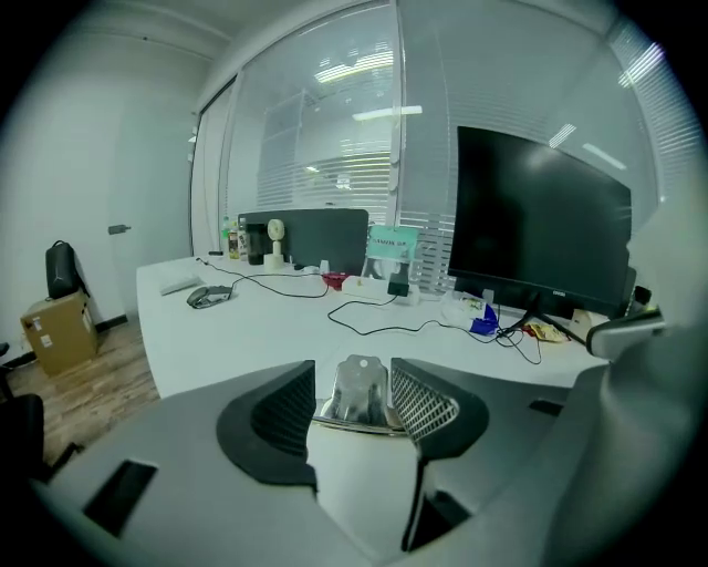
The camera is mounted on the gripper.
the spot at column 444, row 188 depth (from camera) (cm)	45
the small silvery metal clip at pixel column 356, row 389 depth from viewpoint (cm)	12
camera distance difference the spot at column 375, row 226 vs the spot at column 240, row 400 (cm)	50
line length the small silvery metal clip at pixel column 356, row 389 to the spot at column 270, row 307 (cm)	31
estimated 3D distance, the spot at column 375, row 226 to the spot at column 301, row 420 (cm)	55
